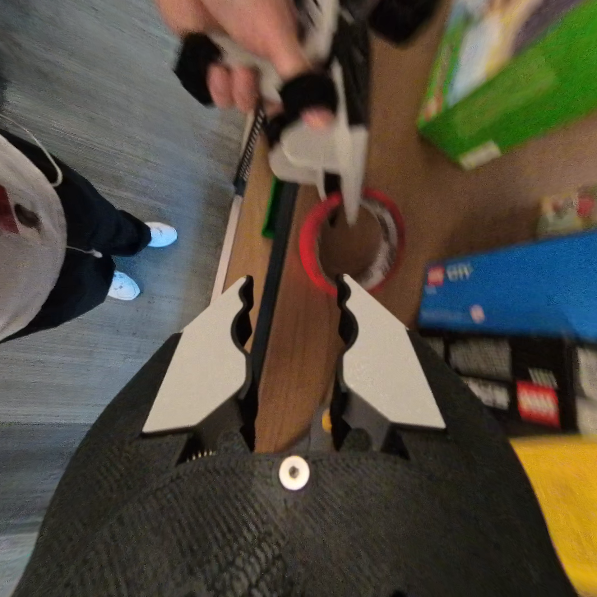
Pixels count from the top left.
- Which is the more distant of point [10, 378] and the blue box at [513, 284]?
= point [10, 378]
- which is nearer, point [94, 435] or point [113, 366]
= point [94, 435]
- How far away from the viewer does point [152, 193] sit, in cm?
= 121.9
- How much larger is the depth of point [176, 220] than that of point [272, 61], in cm?
= 110.8
- I need the actual distance from the blue box at [513, 284] to point [272, 61], not the on-screen one. (Unit: cm)
= 24.4
